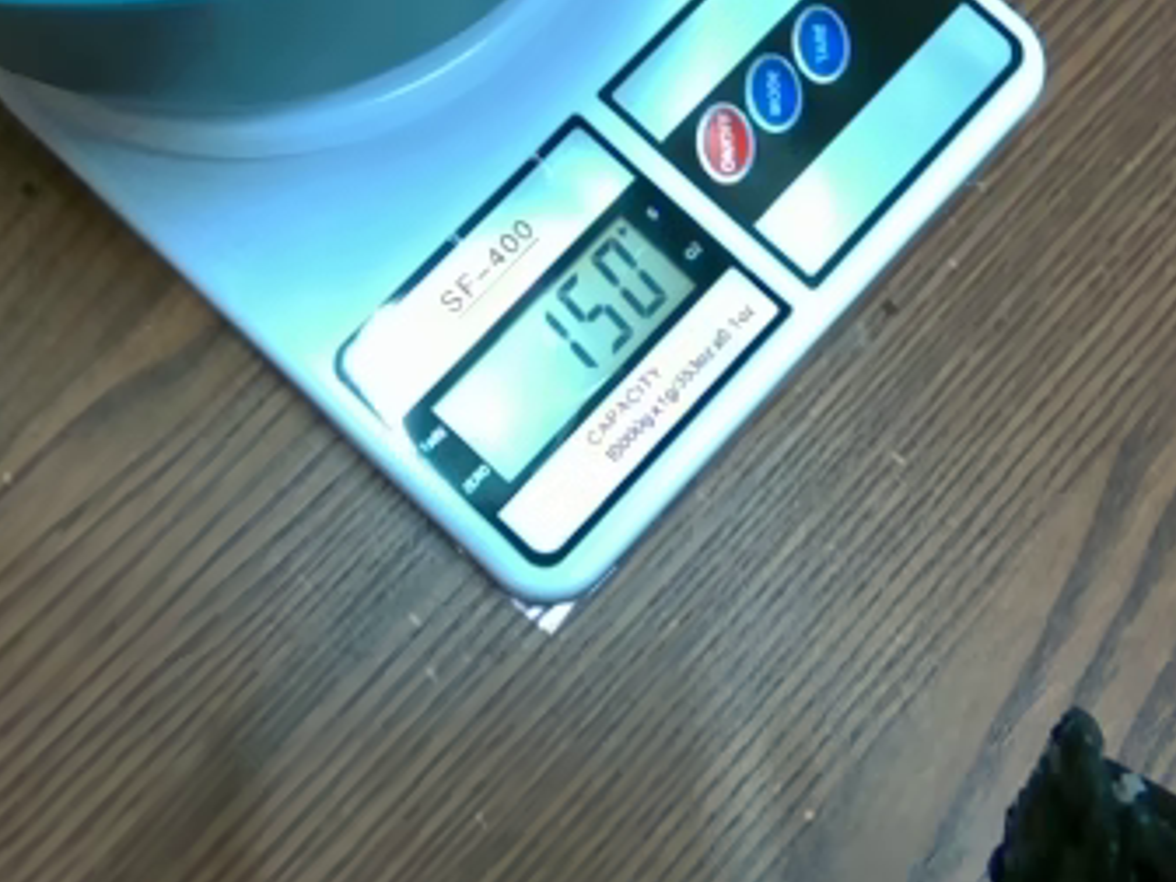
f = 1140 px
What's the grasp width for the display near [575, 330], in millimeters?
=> ~21 mm
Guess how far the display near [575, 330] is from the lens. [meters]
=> ~0.212 m
